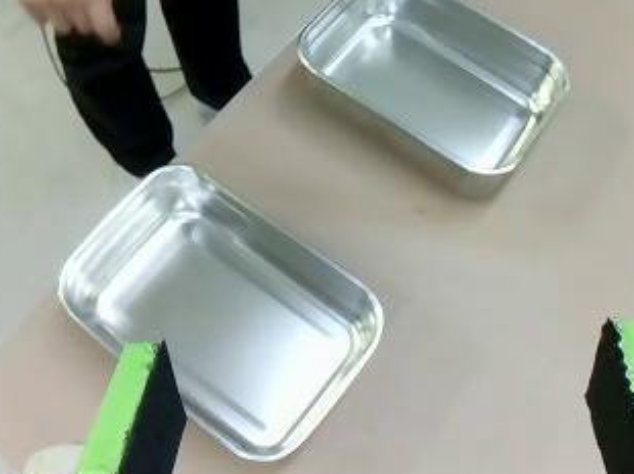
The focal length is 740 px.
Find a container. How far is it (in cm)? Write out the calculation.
Location: (455, 88)
Opposite edges: (325, 8), (532, 139)
Size in the image = sqrt((532 - 325)**2 + (139 - 8)**2) = 245 px
Real size ~ 18.9 cm
Distance = focal length * real size / size in the image = 740 * 18.9 / 245 = 57.1 cm
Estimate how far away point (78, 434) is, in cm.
44.6
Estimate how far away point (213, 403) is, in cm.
45.7
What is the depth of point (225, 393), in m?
0.462
